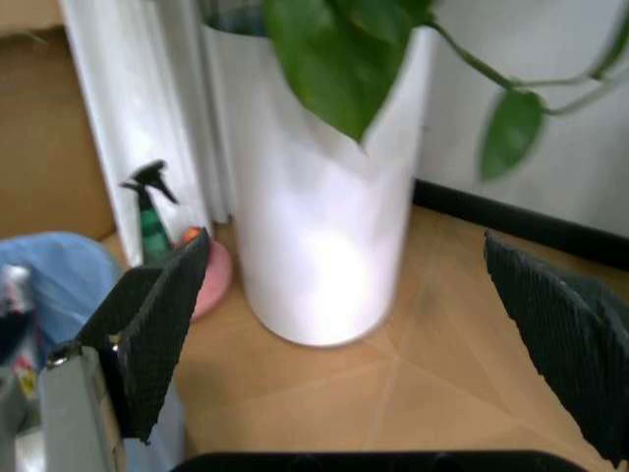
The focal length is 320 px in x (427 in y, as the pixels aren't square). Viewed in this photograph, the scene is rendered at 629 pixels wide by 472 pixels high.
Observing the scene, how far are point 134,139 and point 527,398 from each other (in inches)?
33.44

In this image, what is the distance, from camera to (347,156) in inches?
17.38

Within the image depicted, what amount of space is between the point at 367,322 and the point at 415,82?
34.4cm

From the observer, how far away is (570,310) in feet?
0.262

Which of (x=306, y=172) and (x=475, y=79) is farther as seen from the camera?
(x=475, y=79)

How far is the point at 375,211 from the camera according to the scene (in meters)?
0.505

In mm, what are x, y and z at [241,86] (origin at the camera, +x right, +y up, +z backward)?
(-102, 161, -446)

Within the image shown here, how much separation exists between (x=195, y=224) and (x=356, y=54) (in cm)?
56.6

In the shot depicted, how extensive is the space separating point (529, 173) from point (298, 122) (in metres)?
0.662

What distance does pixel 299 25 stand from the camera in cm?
30.2

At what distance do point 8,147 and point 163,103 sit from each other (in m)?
0.330

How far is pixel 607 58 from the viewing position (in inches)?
14.63

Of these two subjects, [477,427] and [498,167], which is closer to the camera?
[498,167]

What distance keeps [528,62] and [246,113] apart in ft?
2.121

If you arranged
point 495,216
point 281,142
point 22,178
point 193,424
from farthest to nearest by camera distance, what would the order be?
point 495,216 → point 22,178 → point 193,424 → point 281,142

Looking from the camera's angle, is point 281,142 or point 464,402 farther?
point 464,402

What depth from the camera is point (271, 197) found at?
19.58 inches

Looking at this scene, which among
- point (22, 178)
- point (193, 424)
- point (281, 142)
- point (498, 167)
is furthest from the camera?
point (22, 178)

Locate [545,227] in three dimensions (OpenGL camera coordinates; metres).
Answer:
(0.590, 0.020, -0.799)

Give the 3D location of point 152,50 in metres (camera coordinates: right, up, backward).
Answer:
(-0.313, 0.273, -0.609)

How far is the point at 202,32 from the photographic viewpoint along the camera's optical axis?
2.156ft

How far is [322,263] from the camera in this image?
527mm

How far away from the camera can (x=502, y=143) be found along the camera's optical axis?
1.092 feet
